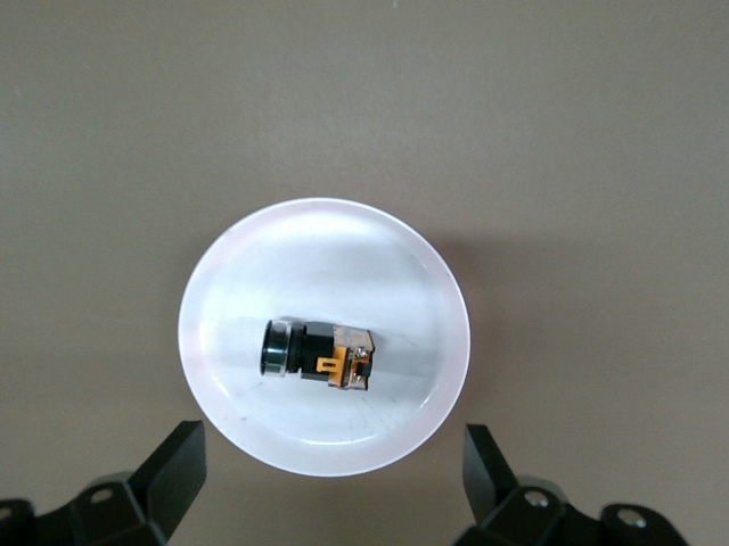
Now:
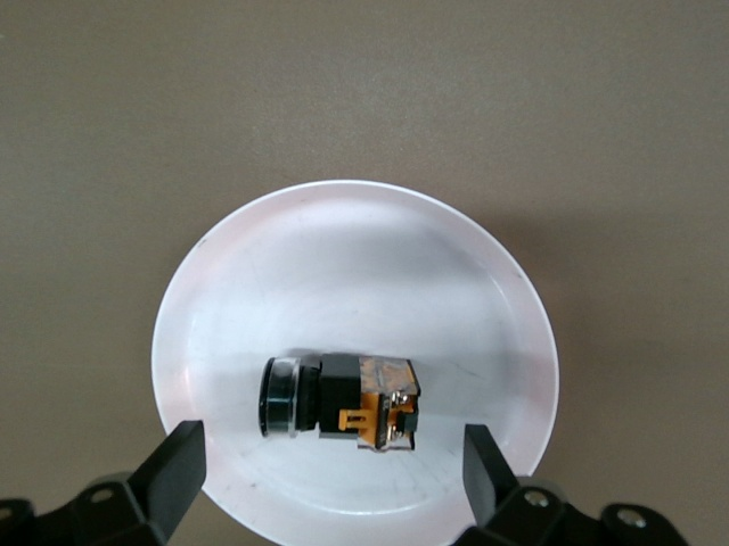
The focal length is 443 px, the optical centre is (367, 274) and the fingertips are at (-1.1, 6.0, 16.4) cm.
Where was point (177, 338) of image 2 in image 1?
[198, 303]
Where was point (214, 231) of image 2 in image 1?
[237, 226]
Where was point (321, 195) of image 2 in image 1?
[317, 207]
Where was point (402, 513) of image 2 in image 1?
[354, 444]
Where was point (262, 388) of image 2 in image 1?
[264, 339]
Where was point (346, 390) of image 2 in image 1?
[323, 345]
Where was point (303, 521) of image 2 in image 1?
[280, 447]
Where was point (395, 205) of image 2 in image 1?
[368, 219]
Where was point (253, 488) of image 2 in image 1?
[243, 421]
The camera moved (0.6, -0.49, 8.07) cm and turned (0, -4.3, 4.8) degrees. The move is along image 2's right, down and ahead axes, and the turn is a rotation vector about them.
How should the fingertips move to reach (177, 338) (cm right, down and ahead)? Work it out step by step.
Same point in image 1: (198, 303)
Lens distortion: small
Without the rotation = (198, 303) rotated by (0, 4.3, -4.8) degrees = (238, 315)
Shift in x = 238 - 177 = 61 px
Pixels from centre = 238 - 367 = -129 px
Depth = (focal length * move right - pixels from centre * move ahead) / shift = (443 * 0.6 - (-129) * 8.07) / 61 = (265.8 - (-1041.03)) / 61 = 1306.83 / 61 = 21.4 cm
Right of the camera = (x - centre x) * depth / focal length = (177 - 367) * 21.4 / 443 = -9.2 cm
Down from the camera = (y - centre y) * depth / focal length = (338 - 274) * 21.4 / 443 = 3.1 cm
Offset = (right, down, depth) - fingertips = (-9.2, 3.1, 21.4) - (-1.1, 6.0, 16.4) = (-8.1, -2.9, 5.0) cm
Is that point where the fingertips would close? no
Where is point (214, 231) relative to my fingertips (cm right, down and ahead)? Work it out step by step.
Same point in image 1: (237, 226)
Lens distortion: small
Without the rotation = (237, 226) rotated by (0, 4.3, -4.8) degrees = (269, 236)
Shift in x = 269 - 214 = 55 px
Pixels from centre = 269 - 367 = -98 px
Depth = (focal length * move right - pixels from centre * move ahead) / shift = (443 * 0.6 - (-98) * 8.07) / 55 = (265.8 - (-790.86)) / 55 = 1056.66 / 55 = 19.2 cm
Right of the camera = (x - centre x) * depth / focal length = (214 - 367) * 19.2 / 443 = -6.6 cm
Down from the camera = (y - centre y) * depth / focal length = (231 - 274) * 19.2 / 443 = -1.9 cm
Offset = (right, down, depth) - fingertips = (-6.6, -1.9, 19.2) - (-1.1, 6.0, 16.4) = (-5.5, -7.9, 2.8) cm
Is that point where the fingertips would close? no
